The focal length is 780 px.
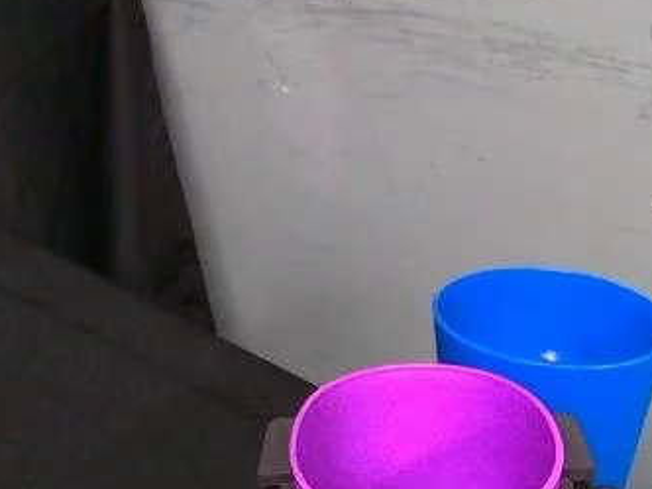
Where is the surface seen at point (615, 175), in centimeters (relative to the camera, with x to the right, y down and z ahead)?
(22.3, -5.3, 58.2)

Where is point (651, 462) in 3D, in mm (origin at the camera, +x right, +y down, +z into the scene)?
(284, 190, 672)

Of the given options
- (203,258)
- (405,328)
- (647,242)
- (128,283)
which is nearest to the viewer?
(647,242)

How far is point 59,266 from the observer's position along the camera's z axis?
64.4 cm

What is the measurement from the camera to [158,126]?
930 mm

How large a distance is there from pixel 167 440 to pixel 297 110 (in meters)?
0.449

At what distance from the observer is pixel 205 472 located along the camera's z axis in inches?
16.66

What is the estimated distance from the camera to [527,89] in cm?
60.7

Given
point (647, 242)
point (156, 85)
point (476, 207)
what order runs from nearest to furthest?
point (647, 242), point (476, 207), point (156, 85)

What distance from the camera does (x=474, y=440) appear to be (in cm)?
16.7

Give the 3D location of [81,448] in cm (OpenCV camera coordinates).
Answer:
(-13.6, 11.4, 44.7)

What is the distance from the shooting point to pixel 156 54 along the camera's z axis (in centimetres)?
93.4

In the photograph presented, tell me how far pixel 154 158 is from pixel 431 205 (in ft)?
1.231

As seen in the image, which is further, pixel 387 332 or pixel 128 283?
pixel 128 283

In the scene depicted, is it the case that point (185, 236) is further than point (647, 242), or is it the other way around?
point (185, 236)

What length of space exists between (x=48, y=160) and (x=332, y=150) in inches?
12.76

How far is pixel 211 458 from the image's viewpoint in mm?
432

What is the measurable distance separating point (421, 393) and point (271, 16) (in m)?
0.679

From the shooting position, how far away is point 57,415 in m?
0.476

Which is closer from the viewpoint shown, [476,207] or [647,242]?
[647,242]

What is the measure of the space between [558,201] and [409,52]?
186mm

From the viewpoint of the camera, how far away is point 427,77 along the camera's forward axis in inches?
26.56

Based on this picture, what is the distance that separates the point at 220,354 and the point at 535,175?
11.75 inches
